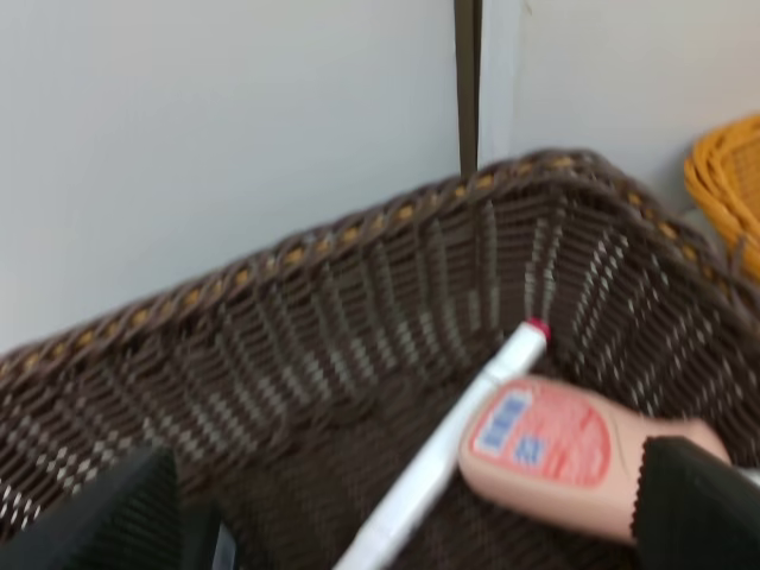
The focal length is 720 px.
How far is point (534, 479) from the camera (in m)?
0.26
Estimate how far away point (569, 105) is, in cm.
29.0
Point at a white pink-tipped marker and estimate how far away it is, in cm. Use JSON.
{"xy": [451, 451], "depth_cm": 29.2}
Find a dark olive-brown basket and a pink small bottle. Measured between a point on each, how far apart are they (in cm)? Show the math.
Dark olive-brown basket: pixel (355, 297), depth ≈ 29.5 cm
Pink small bottle: pixel (558, 451), depth ≈ 26.1 cm
Difference in the image plane ≈ 9.3 cm
Depth difference = 29.5 - 26.1 = 3.4 cm
Distance = √(difference in the image plane² + depth difference²) = √(9.3² + 3.4²) = 9.9 cm
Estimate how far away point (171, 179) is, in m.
0.29
